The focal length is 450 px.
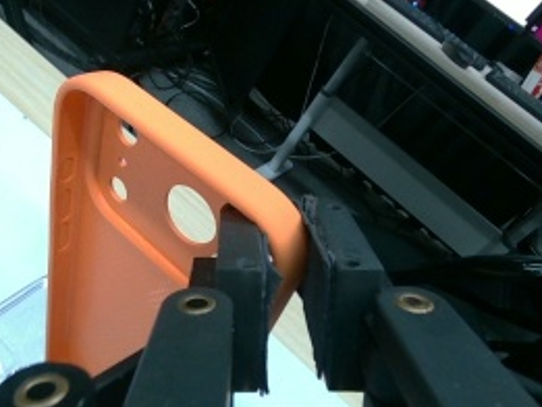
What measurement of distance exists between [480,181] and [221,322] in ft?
5.799

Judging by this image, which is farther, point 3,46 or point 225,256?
point 3,46

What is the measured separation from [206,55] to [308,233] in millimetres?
2039

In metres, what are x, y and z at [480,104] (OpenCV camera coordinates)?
(0.379, -0.179, 0.844)

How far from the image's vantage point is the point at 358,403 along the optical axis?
32.0 cm

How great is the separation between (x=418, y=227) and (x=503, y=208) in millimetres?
401

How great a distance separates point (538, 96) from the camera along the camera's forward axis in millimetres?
1311

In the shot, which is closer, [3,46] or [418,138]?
[3,46]

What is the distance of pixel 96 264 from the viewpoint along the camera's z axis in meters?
0.159

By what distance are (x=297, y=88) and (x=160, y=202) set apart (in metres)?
1.696

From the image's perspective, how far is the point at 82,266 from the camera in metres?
0.164

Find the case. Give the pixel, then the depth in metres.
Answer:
[138, 239], 0.137 metres

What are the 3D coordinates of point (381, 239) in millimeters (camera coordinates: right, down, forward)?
(226, 76, 951)

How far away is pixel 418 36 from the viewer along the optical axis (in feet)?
3.578

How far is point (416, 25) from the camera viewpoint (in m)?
1.192

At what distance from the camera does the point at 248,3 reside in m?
1.707

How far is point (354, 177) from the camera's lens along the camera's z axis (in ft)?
6.753

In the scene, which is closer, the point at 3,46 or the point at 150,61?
the point at 3,46
